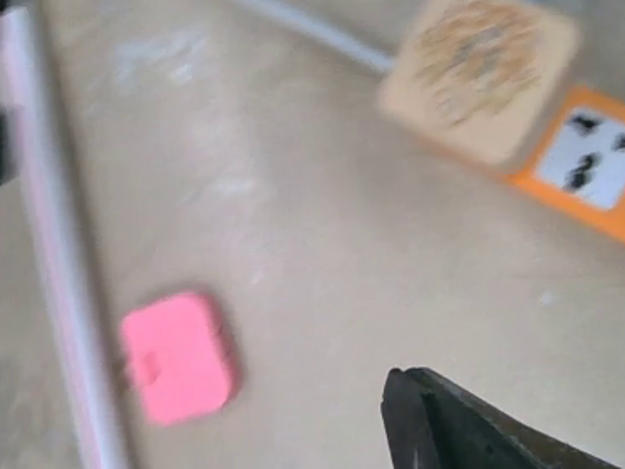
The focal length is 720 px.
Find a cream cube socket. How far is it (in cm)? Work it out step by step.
Location: (476, 79)
Opposite edges: (409, 35), (551, 106)
Size in pixels = √((551 - 409)² + (106 - 35)²) = 159 px
Real size ≈ 5.6 cm
Distance = focal length · real size / size in pixels = 720 · 5.6 / 159 = 25.4 cm
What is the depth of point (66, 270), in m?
0.408
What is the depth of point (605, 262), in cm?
32.0
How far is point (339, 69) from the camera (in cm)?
36.7
